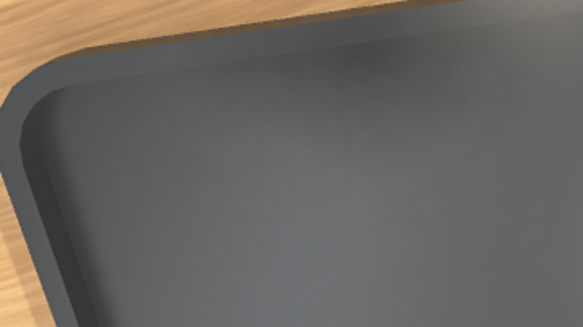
**What is the depth value of the tray located at (x=398, y=233) (mm)?**
about 217 mm

**Is the surface at (x=0, y=279) in excess of 500 mm from the lens?**
no

**Roughly how far is the tray located at (x=398, y=233) from the surface at (x=111, y=126) in the actual scene (mm)?**
about 88 mm

**what is distance between the surface at (x=464, y=309) and the surface at (x=214, y=74)
Measure in mm.**
about 104 mm

**Tell me the distance from the viewpoint to the surface at (x=131, y=306). Measure in mm.**
about 234 mm

**Give me the range from the camera to the surface at (x=49, y=101). Measure in mm.**
about 214 mm

**If I'm looking through this camera, how far away is the surface at (x=464, y=309) (mm)?**
about 224 mm

